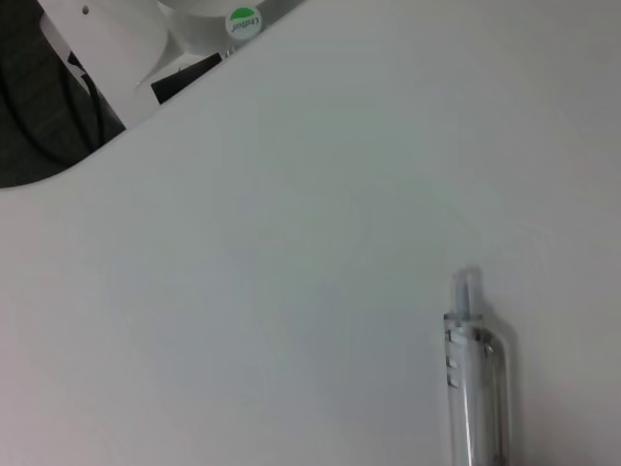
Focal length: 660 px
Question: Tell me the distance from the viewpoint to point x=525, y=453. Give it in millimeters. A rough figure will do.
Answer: roughly 188 millimetres

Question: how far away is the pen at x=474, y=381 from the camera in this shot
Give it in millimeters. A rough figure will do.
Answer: roughly 186 millimetres

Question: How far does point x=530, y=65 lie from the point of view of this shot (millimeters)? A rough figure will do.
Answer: roughly 199 millimetres

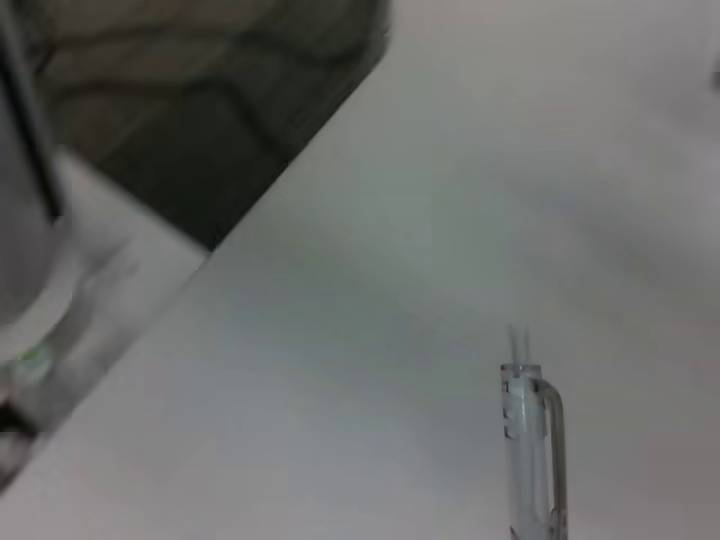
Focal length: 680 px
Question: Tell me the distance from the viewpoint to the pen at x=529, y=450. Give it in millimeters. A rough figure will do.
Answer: roughly 308 millimetres

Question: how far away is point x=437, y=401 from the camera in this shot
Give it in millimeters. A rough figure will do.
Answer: roughly 310 millimetres

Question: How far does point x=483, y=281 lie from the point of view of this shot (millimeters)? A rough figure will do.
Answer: roughly 340 millimetres

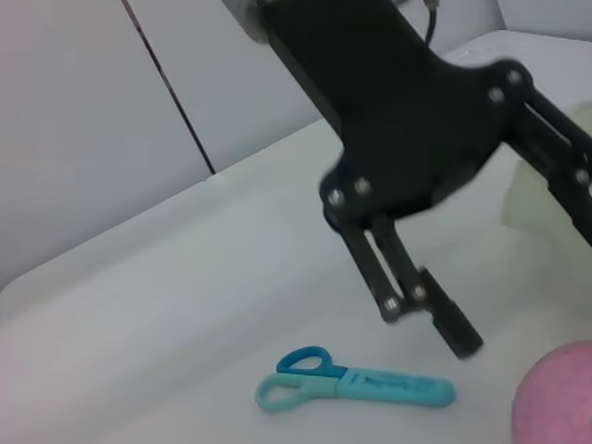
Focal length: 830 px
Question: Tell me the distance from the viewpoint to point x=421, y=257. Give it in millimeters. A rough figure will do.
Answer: roughly 552 millimetres

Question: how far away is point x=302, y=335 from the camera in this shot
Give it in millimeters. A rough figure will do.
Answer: roughly 527 millimetres

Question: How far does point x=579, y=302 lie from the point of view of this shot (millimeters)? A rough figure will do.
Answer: roughly 440 millimetres

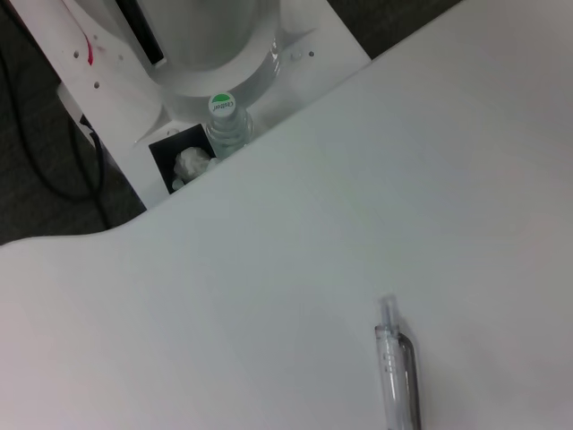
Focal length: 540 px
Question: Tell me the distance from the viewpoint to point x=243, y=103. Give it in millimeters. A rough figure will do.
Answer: roughly 722 millimetres

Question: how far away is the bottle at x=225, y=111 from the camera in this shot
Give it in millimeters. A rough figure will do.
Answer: roughly 588 millimetres

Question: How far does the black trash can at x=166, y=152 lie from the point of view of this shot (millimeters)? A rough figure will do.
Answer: roughly 661 millimetres

